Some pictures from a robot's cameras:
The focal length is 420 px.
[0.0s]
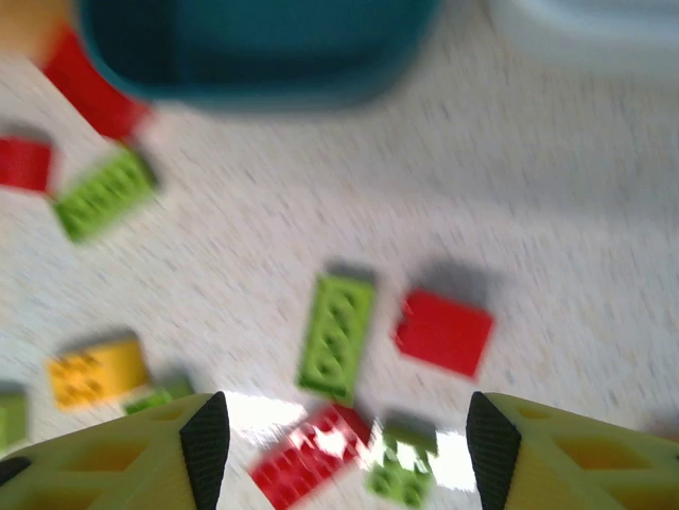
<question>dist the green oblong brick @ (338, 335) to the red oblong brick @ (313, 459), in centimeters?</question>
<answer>6.7</answer>
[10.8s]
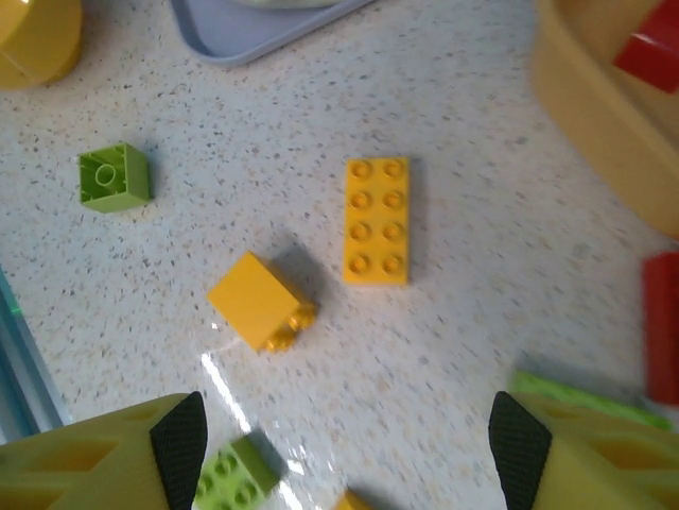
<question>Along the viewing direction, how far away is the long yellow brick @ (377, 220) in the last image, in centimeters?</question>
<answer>20.4</answer>
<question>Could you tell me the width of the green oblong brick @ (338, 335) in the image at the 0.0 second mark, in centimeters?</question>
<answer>3.3</answer>
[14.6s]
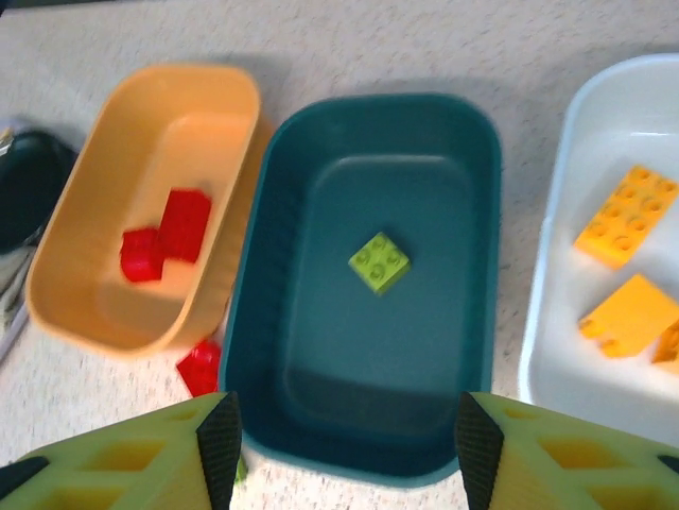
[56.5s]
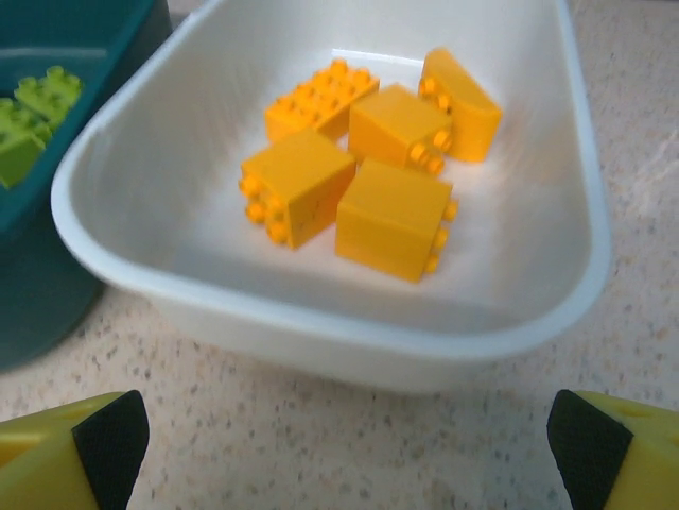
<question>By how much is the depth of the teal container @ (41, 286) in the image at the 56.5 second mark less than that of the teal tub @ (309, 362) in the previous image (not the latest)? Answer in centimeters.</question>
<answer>18.4</answer>
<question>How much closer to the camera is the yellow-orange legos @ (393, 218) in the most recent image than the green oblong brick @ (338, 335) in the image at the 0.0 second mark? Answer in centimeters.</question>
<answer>6.8</answer>
